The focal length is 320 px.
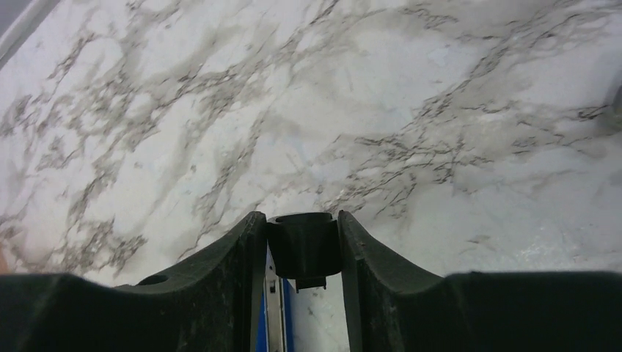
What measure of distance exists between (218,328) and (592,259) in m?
0.24

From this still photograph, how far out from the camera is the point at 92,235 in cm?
38.4

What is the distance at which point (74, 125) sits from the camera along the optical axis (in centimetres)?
39.3

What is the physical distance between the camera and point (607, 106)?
0.20m

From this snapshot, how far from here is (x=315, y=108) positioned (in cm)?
27.0

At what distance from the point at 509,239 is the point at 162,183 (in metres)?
0.32

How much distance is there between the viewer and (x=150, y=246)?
347mm

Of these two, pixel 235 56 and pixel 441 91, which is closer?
pixel 441 91

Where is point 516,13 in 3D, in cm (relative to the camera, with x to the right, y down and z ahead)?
(13.7, -11.1, 21.2)

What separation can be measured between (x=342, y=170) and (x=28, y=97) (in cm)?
45.5

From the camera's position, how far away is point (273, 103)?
28.4 cm

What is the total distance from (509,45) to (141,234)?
1.259ft

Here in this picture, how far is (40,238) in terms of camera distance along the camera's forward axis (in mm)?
425

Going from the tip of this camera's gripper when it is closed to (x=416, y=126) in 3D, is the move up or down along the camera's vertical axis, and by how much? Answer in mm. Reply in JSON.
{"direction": "up", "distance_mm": 57}

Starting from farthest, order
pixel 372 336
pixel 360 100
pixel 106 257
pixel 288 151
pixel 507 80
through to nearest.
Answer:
pixel 106 257 > pixel 288 151 > pixel 360 100 > pixel 507 80 > pixel 372 336

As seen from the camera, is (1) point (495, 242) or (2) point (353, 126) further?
(2) point (353, 126)

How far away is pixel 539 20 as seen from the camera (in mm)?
207

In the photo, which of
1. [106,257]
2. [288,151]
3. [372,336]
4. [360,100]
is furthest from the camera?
[106,257]

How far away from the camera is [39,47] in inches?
16.45

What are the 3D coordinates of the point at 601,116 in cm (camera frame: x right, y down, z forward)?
(18.0, -3.8, 19.6)

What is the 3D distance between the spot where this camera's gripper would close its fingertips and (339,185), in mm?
117

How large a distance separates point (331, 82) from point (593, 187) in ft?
0.63

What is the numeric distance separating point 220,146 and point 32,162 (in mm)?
316

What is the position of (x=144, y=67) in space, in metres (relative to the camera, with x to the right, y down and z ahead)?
(-0.183, -0.120, 0.344)

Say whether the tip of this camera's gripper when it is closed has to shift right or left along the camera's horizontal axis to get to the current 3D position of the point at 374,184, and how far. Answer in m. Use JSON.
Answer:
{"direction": "right", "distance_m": 0.054}

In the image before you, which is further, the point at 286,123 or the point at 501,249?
the point at 286,123

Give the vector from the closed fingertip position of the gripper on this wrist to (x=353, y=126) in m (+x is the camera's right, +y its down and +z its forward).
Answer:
(0.038, -0.060, 0.108)
